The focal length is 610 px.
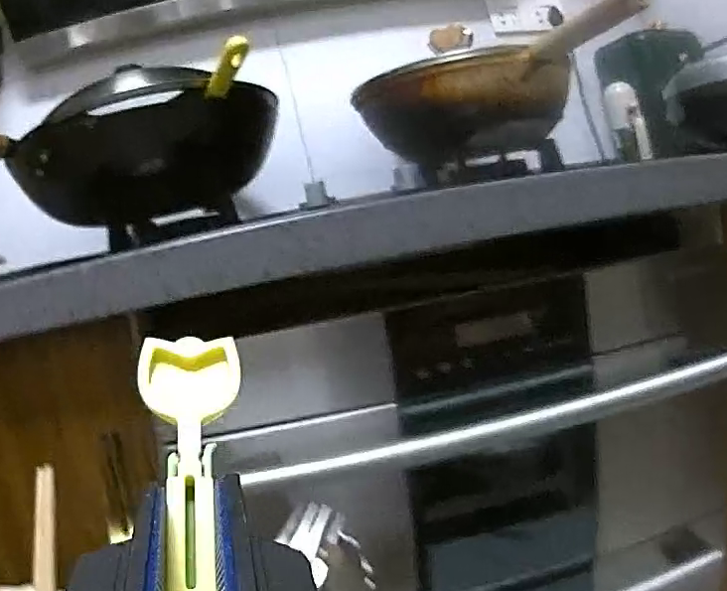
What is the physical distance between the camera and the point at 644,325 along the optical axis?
1.800ft

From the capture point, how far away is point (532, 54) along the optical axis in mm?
673

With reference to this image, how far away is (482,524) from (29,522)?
413mm

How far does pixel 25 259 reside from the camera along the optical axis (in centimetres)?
97.1

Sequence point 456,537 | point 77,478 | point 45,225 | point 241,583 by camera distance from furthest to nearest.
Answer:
1. point 45,225
2. point 456,537
3. point 77,478
4. point 241,583

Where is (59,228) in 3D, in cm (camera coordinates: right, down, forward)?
(-52.9, -12.7, 98.2)

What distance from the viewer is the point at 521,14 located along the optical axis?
109.4 cm

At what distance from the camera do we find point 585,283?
21.07 inches

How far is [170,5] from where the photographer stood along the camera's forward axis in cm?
93.2

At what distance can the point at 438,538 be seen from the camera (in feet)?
1.716

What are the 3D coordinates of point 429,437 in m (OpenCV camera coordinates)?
(0.055, 0.110, 0.477)

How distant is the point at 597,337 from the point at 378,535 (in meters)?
0.266

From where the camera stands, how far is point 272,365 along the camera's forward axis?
48.8 centimetres

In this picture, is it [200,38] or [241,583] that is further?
[200,38]

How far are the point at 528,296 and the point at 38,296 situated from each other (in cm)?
40.7

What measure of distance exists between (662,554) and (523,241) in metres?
0.372

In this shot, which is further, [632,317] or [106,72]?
[106,72]

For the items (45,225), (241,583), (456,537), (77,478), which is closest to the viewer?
(241,583)

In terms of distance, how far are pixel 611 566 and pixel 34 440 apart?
581mm

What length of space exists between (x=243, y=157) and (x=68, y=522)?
46.2cm

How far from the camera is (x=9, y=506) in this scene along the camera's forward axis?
45.2 centimetres

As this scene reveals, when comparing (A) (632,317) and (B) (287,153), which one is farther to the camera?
(B) (287,153)

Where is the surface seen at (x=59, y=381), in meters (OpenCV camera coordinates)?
(-0.249, 0.070, 0.455)
